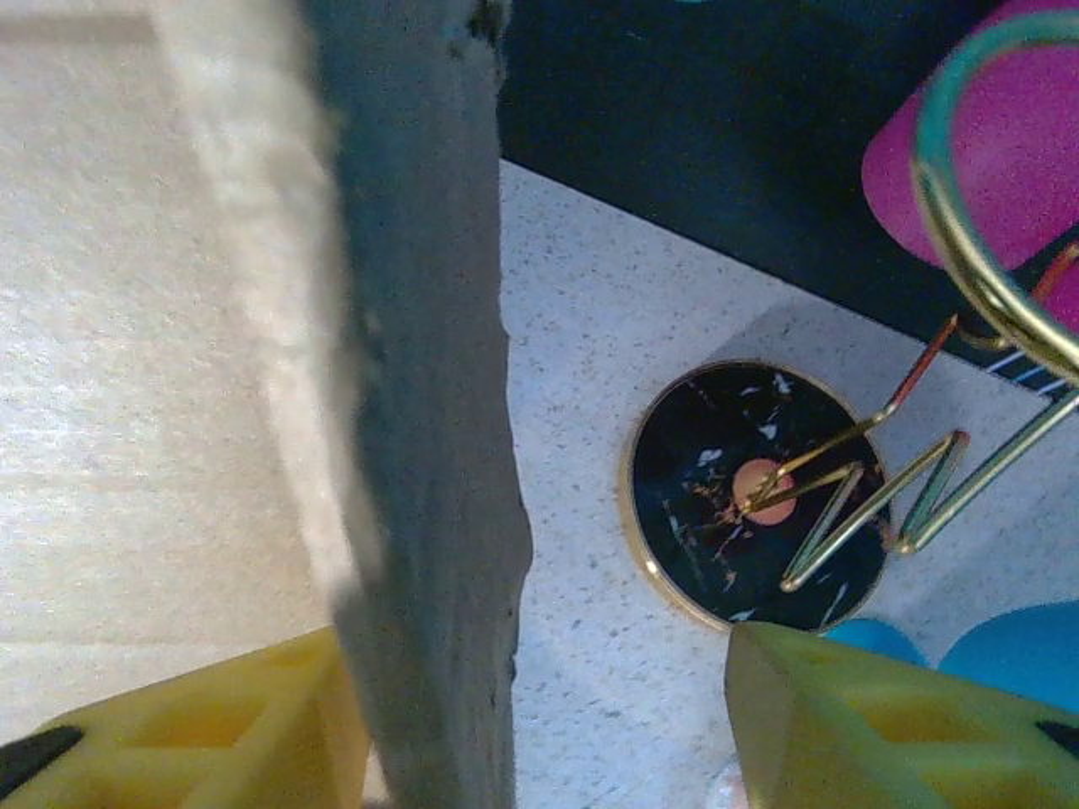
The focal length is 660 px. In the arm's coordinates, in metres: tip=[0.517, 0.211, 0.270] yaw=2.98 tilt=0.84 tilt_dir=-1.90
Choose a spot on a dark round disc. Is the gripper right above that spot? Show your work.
Dark round disc: at (729, 413)
Going straight down, the gripper lands at: (461, 662)
Gap right in the picture ≈ 0.143 m
Gap up in the picture ≈ 0.129 m
Picture right, in the arm's axes = (cos(yaw), sin(yaw)) = (cos(2.98), sin(2.98)) = (-0.987, 0.161)
Picture up, in the arm's axes = (-sin(yaw), cos(yaw)) = (-0.161, -0.987)
Move = gap right * picture right + gap up * picture up = 0.143 * (-0.987, 0.161) + 0.129 * (-0.161, -0.987) = (-0.162, -0.104) m
Goal = tip + move = (0.517, 0.211) + (-0.162, -0.104) = (0.355, 0.107) m
Length of the move = sqrt((-0.162)^2 + (-0.104)^2) = 0.193 m
Lined up (within 0.02 m)? 0.193 >= 0.02, so no
